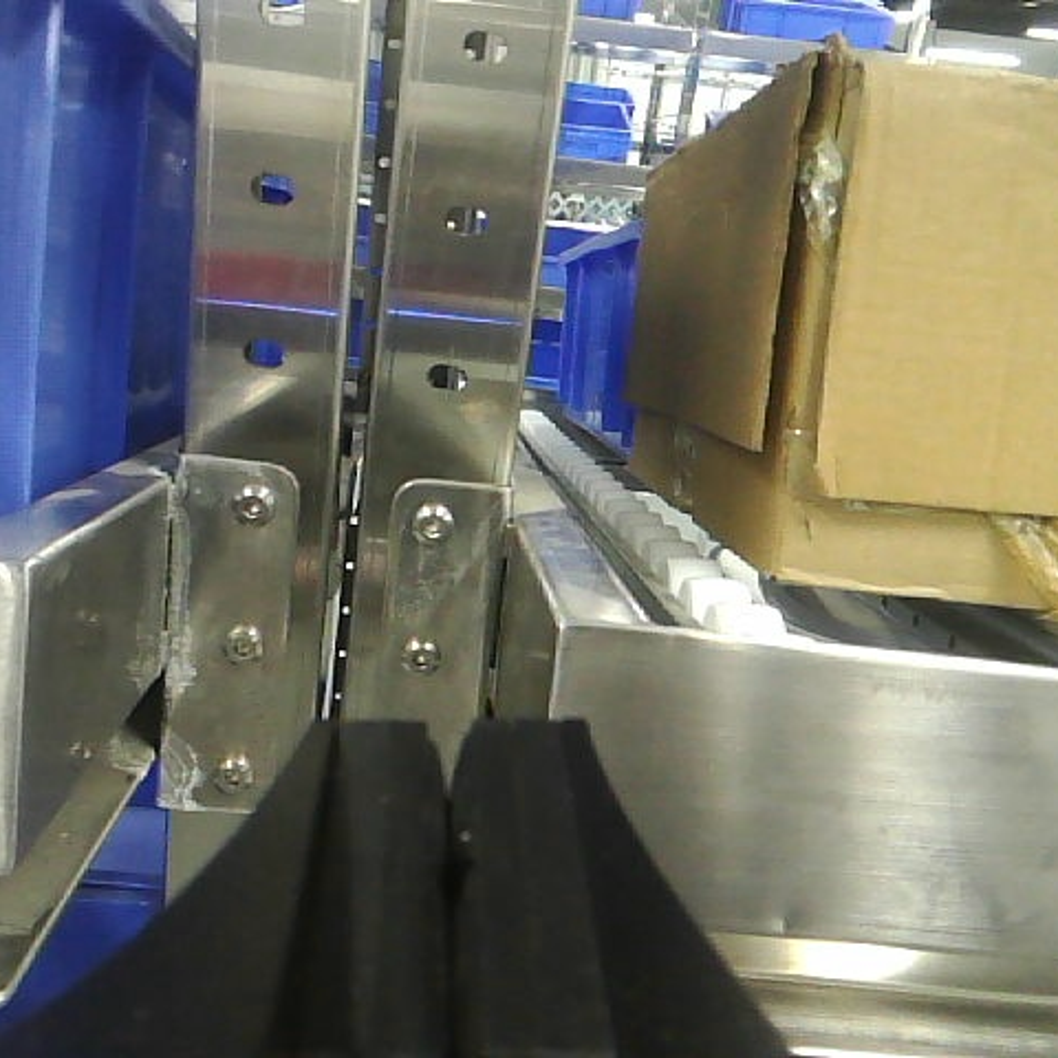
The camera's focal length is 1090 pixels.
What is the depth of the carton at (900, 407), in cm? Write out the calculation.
Actual span ≈ 18.6 cm
Edges: (881, 592), (936, 70)
Span in pixels = √((936 − 881)² + (592 − 70)²) = 525 px
Depth = focal length × actual span / span in pixels = 1090 × 18.6 / 525 = 38.6 cm
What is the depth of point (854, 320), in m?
0.389
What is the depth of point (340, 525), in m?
0.363
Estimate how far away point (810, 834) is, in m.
0.250
